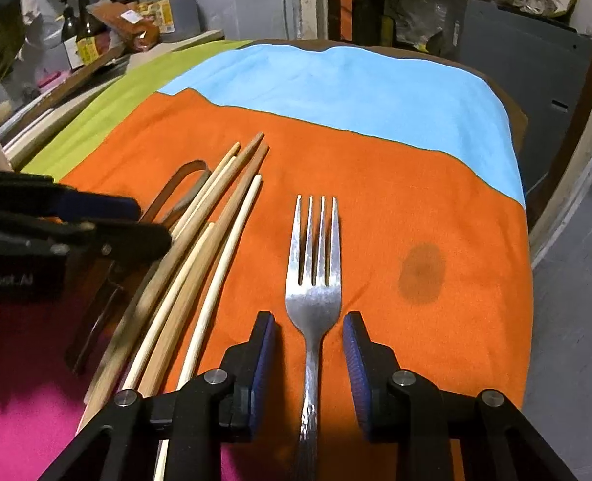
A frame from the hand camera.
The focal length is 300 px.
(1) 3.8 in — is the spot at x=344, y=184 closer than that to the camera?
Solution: No.
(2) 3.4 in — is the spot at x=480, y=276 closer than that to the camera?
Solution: No.
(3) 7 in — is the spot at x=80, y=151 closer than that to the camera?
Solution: No.
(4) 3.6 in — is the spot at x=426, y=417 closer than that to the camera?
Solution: Yes.
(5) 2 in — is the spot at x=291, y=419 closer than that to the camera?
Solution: No.
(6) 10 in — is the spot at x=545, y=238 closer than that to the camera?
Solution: No.
